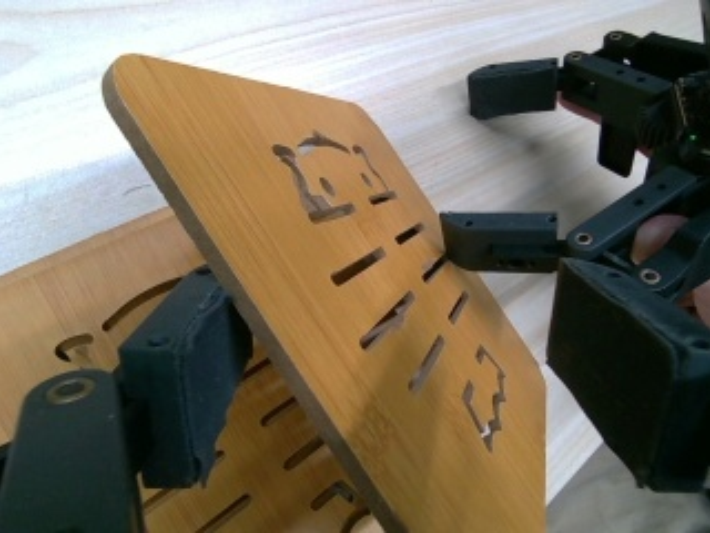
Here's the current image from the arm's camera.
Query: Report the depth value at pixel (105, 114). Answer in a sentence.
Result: Its depth is about 16.8 centimeters.
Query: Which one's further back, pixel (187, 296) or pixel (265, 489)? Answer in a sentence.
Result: The farther one is pixel (265, 489).
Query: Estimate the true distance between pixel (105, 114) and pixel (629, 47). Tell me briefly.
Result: Looks like 21.9 centimeters.
